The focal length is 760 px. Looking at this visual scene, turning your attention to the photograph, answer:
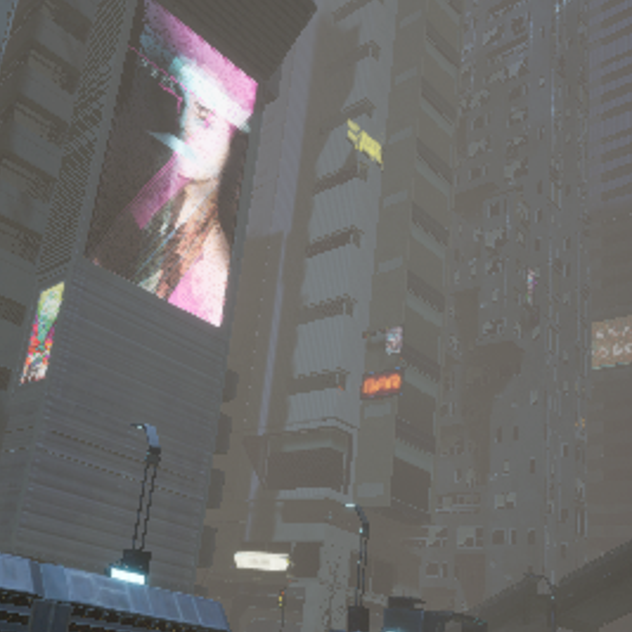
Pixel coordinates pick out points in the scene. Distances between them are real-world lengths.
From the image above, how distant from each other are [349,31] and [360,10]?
1.97 metres

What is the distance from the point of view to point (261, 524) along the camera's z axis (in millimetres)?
56175

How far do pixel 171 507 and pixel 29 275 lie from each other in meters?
12.0

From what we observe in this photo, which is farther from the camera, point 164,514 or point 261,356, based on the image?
point 261,356

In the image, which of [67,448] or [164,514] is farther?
[164,514]

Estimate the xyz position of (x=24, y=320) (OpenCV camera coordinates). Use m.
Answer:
(-12.67, 0.18, 31.45)

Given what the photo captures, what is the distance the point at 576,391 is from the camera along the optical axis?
249ft

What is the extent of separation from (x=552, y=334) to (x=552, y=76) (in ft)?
87.4

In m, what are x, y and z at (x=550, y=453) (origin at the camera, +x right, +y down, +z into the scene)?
(19.19, 12.12, 69.04)

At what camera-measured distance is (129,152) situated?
55844mm

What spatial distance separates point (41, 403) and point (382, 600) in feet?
121

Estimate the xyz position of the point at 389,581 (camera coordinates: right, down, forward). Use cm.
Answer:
(532, 2014, 5744)

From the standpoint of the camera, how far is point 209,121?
2005 inches

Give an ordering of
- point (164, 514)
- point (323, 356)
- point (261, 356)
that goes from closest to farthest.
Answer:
point (164, 514), point (323, 356), point (261, 356)

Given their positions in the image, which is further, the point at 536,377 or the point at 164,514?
the point at 536,377

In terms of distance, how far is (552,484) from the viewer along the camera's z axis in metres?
67.4

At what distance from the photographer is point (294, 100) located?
74370 millimetres

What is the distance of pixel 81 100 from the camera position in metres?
35.6

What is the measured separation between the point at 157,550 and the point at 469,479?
47.8 meters

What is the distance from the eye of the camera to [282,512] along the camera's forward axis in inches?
2198

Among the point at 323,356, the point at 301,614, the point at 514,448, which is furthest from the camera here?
the point at 514,448

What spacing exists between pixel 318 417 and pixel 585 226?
131ft

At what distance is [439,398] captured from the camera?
61991 millimetres
